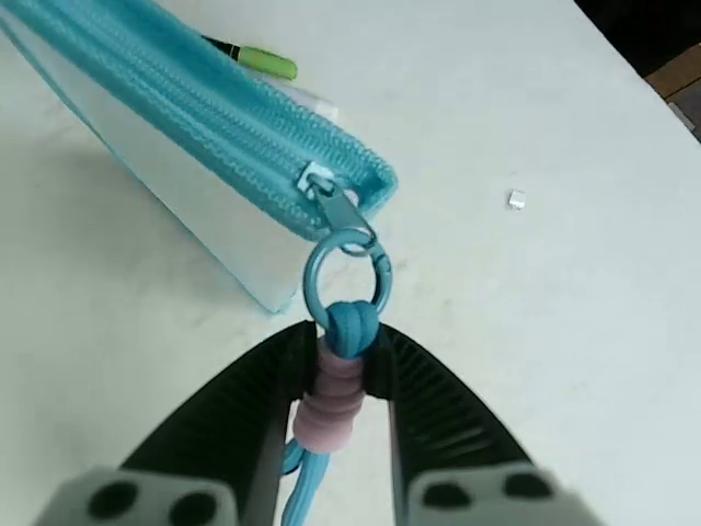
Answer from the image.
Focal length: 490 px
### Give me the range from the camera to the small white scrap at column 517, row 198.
about 36.8 cm

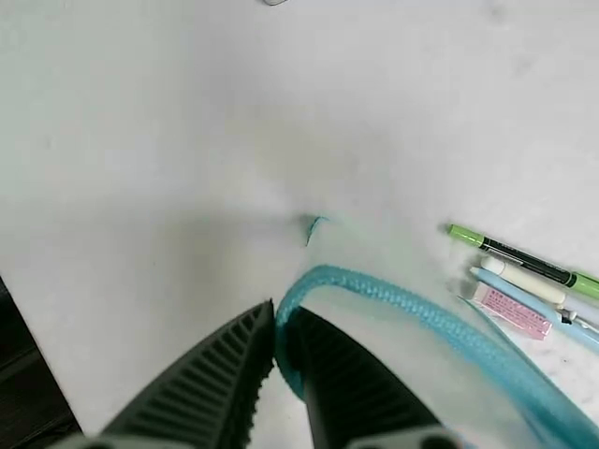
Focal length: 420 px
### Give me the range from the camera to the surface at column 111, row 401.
about 28.8 cm

